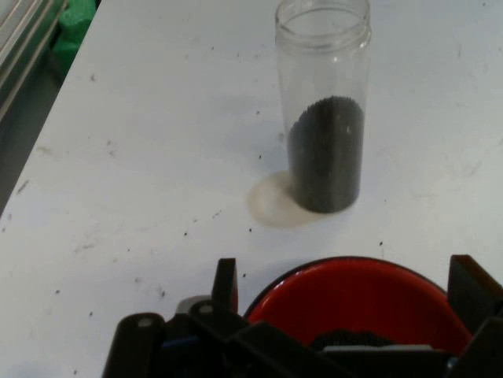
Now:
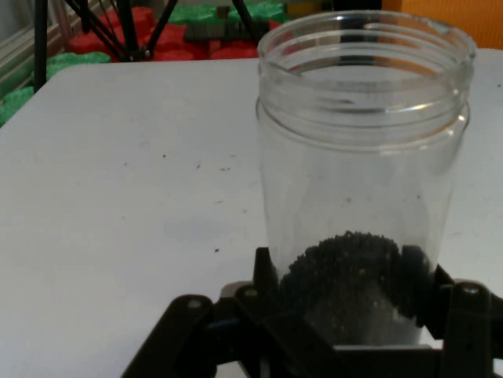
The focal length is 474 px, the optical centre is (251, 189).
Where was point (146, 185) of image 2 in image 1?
[203, 72]
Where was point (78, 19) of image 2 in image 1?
out of view
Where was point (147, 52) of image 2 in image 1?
out of view
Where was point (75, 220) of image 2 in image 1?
[161, 99]
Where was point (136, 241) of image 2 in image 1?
[204, 110]
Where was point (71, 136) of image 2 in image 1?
[140, 37]
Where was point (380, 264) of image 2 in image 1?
[333, 106]
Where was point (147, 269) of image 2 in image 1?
[215, 127]
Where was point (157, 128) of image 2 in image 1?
[202, 26]
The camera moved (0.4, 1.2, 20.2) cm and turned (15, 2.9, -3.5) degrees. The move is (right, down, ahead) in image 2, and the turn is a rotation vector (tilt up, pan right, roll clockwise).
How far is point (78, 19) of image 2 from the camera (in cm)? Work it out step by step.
Match in image 1: out of view, so can't triangulate
Depth by eye ≈ 102.8 cm
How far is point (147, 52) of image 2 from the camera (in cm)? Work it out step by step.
Match in image 1: out of view, so can't triangulate
Depth by eye ≈ 82.1 cm
